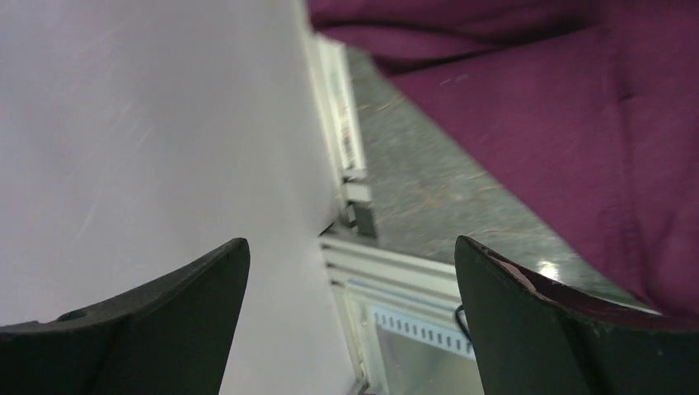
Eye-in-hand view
The side-to-side move that centers the gripper on the purple cloth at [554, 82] is 5.3 inches to the right.
Along the tool axis, the purple cloth sits beyond the tool tip by 4.9 inches.
